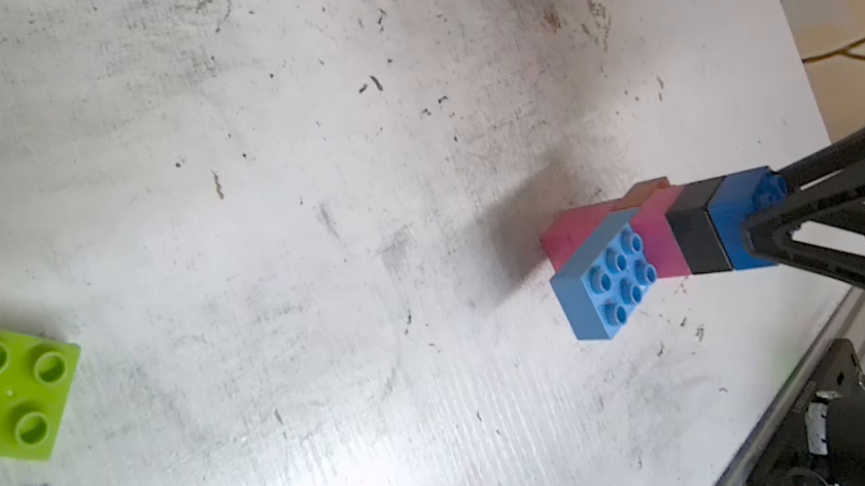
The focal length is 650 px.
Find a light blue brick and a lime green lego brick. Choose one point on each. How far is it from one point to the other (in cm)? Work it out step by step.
Light blue brick: pixel (605, 281), depth ≈ 30.5 cm
Lime green lego brick: pixel (3, 406), depth ≈ 18.7 cm
Difference across the image ≈ 21.6 cm
Depth difference = 30.5 - 18.7 = 11.8 cm
Total distance = √(difference across the image² + depth difference²) = √(21.6² + 11.8²) = 24.6 cm
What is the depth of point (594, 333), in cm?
30.7
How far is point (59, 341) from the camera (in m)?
0.217
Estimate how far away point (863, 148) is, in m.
0.277
